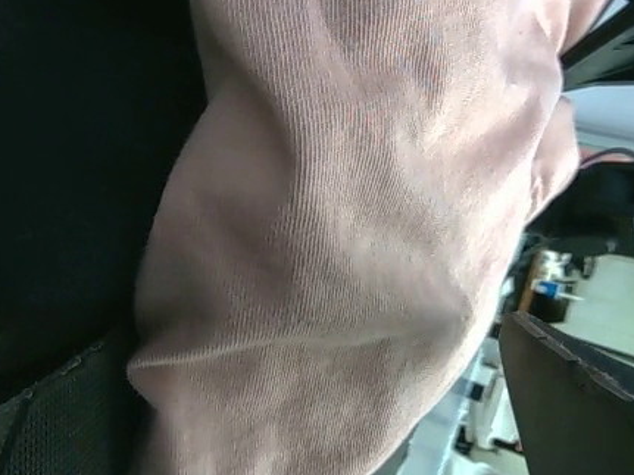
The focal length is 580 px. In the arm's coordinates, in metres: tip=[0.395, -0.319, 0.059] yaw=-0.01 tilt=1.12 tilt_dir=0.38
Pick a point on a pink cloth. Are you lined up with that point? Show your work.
Pink cloth: pixel (374, 152)
Spot straight below the gripper: (331, 313)
Offset right in the picture ≈ -0.020 m (measured parallel to the ground, though from here the point appears right of the landing spot)
Offset up in the picture ≈ 0.055 m
Picture right, in the arm's axes = (cos(yaw), sin(yaw)) = (cos(-0.01), sin(-0.01)) = (1.000, -0.010)
Picture up, in the arm's axes = (-sin(yaw), cos(yaw)) = (0.010, 1.000)
Move = offset right × picture right + offset up × picture up = -0.020 × (1.000, -0.010) + 0.055 × (0.010, 1.000) = (-0.019, 0.055) m
New position = tip + move = (0.395, -0.319) + (-0.019, 0.055) = (0.376, -0.264) m
Distance to move = √((-0.019)² + 0.055²) = 0.058 m
Lined up (within 0.02 m)? 0.058 ≥ 0.02, so no
